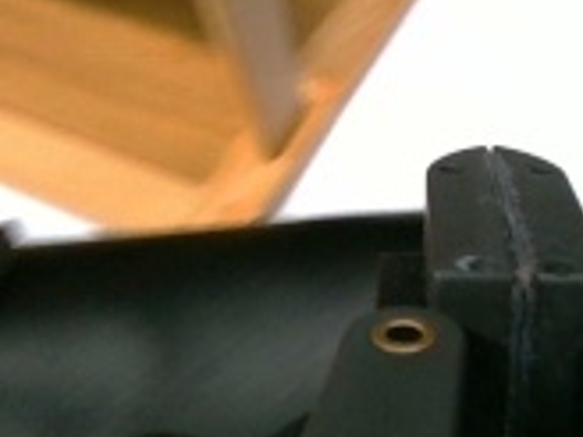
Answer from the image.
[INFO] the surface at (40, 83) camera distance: 27 centimeters
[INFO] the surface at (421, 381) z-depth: 6 centimeters
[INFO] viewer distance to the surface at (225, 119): 25 centimeters
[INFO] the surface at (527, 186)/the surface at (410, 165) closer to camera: the surface at (527, 186)
